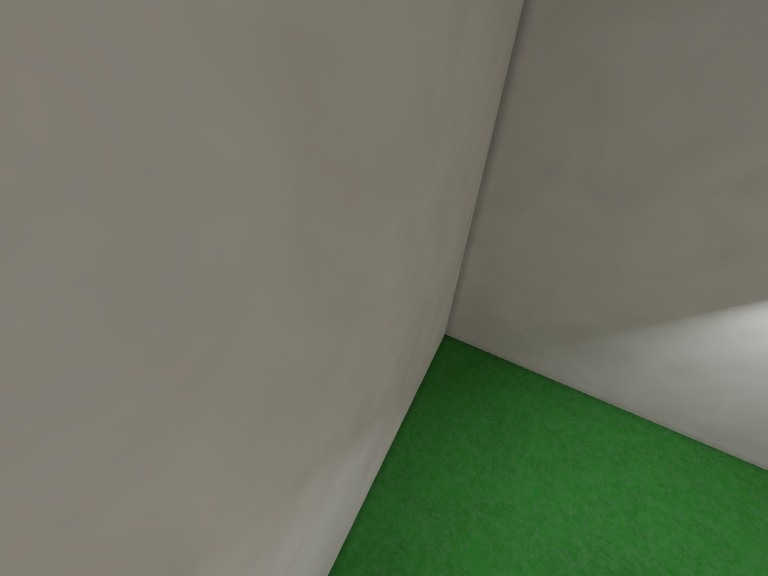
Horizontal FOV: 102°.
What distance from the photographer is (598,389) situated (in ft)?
6.867

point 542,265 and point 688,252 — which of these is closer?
point 688,252

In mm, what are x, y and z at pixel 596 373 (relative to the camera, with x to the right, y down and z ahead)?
(1374, 553, 1999)

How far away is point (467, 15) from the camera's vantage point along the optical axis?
641 millimetres

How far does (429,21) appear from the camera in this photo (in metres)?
0.511

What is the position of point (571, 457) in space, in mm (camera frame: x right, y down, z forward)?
(1168, 1056, 1926)

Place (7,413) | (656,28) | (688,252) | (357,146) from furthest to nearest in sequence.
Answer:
(688,252) → (656,28) → (357,146) → (7,413)

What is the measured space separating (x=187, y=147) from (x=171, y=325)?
0.516 feet

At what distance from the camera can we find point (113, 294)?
0.234 m

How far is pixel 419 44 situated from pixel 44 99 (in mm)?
513

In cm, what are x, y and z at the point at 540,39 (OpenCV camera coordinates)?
(53.1, -84.4, 105.0)

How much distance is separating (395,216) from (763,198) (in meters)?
1.326

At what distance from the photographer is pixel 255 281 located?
0.364 m

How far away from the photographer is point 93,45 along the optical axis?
0.585 ft

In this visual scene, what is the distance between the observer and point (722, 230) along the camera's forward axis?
1.166 meters

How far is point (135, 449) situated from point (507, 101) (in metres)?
1.471

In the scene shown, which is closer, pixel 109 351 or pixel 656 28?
pixel 109 351

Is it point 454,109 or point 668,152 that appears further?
point 668,152

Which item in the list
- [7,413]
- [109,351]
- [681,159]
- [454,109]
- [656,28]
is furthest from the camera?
[681,159]

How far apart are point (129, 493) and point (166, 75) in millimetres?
382

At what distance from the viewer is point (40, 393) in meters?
0.215

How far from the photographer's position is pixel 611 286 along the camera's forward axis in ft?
5.045

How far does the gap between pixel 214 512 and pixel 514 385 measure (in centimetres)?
217.1
